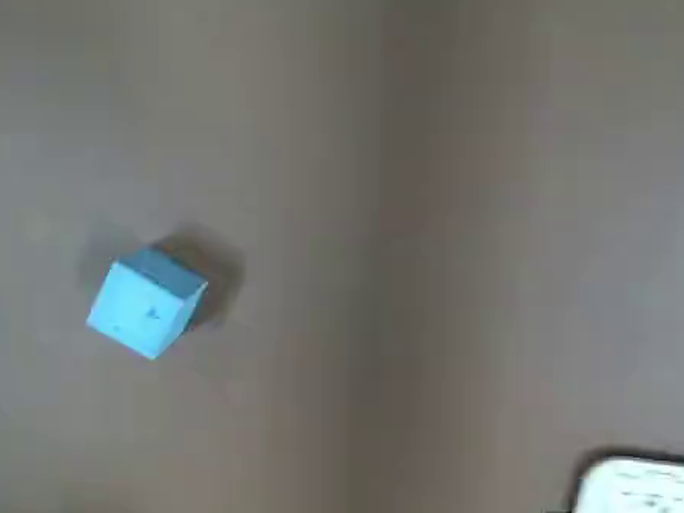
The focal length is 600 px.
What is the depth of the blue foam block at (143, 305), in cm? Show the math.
True size ≈ 8.0 cm
Edges: (122, 344), (171, 256)
Size in pixels = √((171 - 122)² + (344 - 256)²) = 101 px
Depth = focal length · true size / size in pixels = 600 · 8.0 / 101 = 47.5 cm
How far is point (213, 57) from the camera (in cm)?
44.5
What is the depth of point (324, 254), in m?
0.49
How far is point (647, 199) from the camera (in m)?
0.47
